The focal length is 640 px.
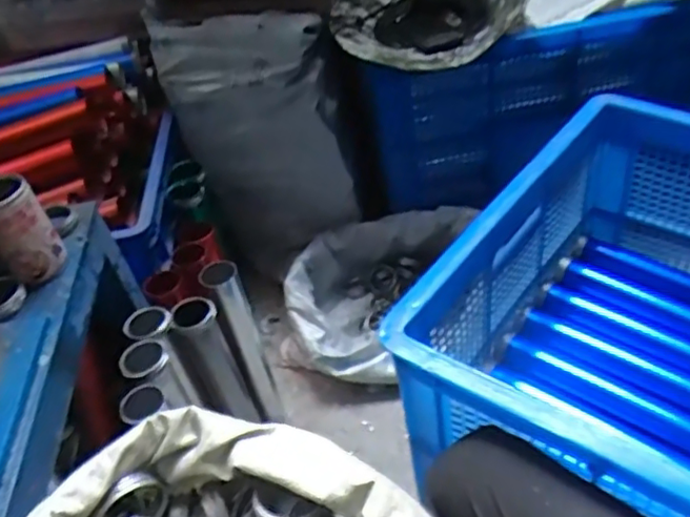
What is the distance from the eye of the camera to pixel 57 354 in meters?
0.682

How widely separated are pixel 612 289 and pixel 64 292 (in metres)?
0.710

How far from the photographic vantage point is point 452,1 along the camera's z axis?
105.8cm

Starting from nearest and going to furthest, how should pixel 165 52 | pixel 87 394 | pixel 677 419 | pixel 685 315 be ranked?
pixel 677 419, pixel 685 315, pixel 87 394, pixel 165 52

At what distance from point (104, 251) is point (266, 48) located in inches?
17.59

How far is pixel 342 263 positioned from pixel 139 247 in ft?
1.394

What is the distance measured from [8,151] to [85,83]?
160 mm

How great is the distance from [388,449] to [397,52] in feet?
2.098

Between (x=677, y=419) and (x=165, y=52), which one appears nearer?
(x=677, y=419)

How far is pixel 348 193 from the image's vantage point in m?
1.228

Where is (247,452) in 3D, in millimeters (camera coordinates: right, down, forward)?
(-74, 149, 507)

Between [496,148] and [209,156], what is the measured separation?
530 mm

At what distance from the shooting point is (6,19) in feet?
4.115

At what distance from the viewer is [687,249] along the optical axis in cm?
89.7

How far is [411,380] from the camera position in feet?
2.109

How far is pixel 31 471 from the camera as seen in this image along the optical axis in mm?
585

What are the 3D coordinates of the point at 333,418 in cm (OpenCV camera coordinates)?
(-1.8, 27.6, 112.3)

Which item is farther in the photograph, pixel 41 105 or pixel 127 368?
pixel 41 105

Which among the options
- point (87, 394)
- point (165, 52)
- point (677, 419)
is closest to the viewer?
point (677, 419)

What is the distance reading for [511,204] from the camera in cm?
74.9

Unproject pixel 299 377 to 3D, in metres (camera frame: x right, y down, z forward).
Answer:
(-0.081, 0.215, 1.176)

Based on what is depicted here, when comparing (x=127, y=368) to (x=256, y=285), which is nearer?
(x=127, y=368)

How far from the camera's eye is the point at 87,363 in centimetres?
97.0
